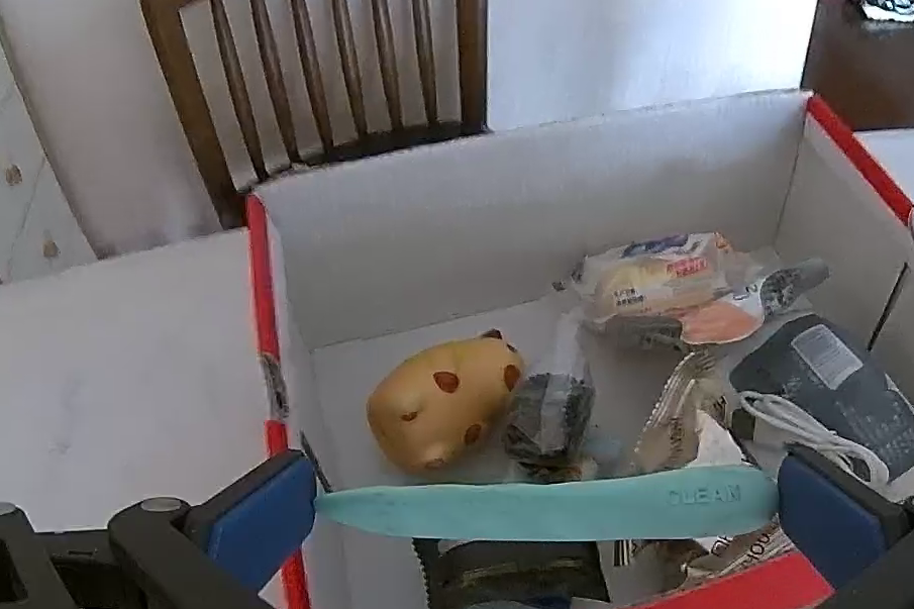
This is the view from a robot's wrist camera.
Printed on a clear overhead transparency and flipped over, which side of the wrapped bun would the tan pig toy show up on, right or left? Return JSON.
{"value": "right"}
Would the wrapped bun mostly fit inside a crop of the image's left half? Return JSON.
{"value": "no"}
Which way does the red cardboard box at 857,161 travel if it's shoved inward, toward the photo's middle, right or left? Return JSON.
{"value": "left"}
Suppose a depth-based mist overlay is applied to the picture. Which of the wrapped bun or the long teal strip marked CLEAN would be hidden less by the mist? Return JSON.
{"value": "the long teal strip marked CLEAN"}
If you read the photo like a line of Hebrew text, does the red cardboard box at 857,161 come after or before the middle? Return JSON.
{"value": "before"}
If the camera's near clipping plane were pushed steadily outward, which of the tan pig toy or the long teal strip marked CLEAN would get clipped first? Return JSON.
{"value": "the long teal strip marked CLEAN"}
